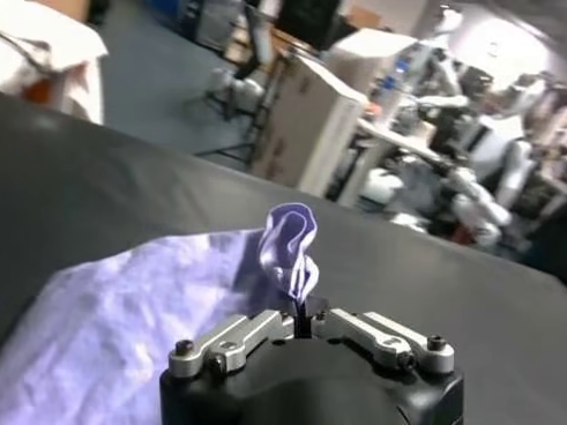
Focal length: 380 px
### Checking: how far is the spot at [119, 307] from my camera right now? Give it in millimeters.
269 millimeters

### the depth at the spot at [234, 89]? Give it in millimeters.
3373 millimeters

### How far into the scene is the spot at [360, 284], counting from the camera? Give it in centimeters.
49.6 centimeters

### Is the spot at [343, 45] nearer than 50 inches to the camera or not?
no

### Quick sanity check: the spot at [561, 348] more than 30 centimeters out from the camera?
yes

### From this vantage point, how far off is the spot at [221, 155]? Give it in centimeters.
261.0 centimeters

